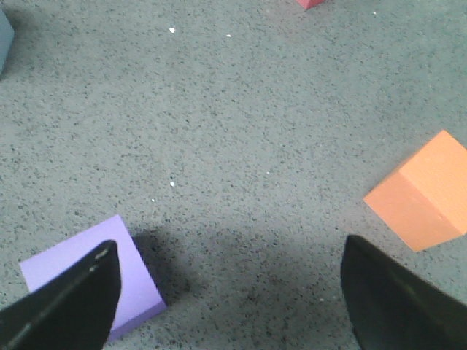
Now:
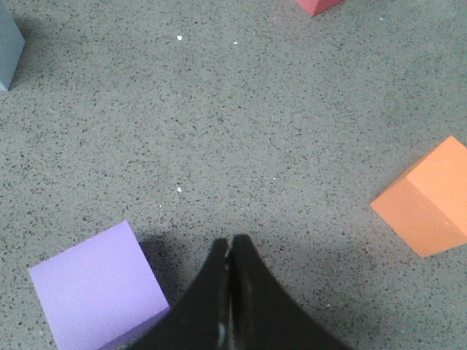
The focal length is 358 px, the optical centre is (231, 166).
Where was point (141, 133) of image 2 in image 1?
[133, 127]
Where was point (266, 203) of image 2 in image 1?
[260, 198]
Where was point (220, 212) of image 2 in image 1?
[213, 207]
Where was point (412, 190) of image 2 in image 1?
[405, 184]
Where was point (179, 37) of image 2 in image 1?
[172, 29]
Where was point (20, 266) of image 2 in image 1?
[11, 261]
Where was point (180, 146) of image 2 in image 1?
[173, 140]
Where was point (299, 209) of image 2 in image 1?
[293, 204]
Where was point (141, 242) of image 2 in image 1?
[134, 237]
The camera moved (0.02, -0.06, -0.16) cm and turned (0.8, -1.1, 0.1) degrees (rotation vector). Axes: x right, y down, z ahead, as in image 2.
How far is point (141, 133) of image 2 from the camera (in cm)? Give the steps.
Same point in image 1: (133, 127)
Lens distortion: small
With the camera's turn undone = (133, 127) rotated by (-0.8, 1.1, -0.1) degrees = (140, 132)
Shift in x = 140 − 141 = -1 px, too small to triangulate
Estimated depth ≈ 32.2 cm
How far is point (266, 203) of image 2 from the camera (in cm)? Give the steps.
Same point in image 1: (260, 198)
Lens distortion: small
With the camera's turn undone = (260, 198) rotated by (-0.8, 1.1, -0.1) degrees = (267, 203)
Shift in x = 267 − 266 = 1 px, too small to triangulate
Estimated depth ≈ 30.7 cm
